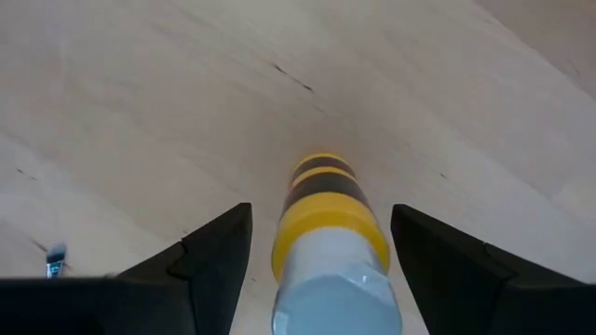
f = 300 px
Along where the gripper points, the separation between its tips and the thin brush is 5cm.
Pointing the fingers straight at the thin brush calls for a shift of 15cm to the left and 6cm down.
